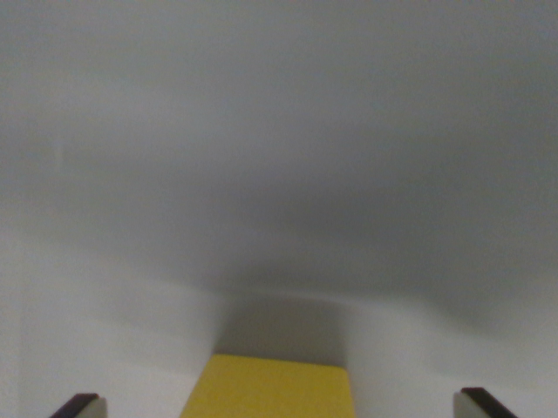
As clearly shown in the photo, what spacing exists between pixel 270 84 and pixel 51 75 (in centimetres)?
6.7

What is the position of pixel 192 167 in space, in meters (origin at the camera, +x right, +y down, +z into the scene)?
(-0.028, -0.015, 0.164)

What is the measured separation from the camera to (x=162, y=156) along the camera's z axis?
164mm

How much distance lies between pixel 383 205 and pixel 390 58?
0.043 meters

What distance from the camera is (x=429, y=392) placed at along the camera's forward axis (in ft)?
0.549

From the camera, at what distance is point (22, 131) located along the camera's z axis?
0.542 ft

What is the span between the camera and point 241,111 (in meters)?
0.161

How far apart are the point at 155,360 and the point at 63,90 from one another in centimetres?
8.9

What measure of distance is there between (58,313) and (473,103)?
0.143m

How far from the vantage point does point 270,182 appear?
16.3 cm

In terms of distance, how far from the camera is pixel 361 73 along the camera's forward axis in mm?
159

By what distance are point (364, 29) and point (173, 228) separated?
83 mm

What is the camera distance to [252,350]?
169 millimetres

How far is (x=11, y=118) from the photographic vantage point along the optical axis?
0.165m

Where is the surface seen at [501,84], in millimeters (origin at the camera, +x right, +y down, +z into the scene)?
(64, -38, 157)

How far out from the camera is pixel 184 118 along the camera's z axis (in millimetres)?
163

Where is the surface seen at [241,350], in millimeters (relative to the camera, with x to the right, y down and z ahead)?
(-13, 43, 169)
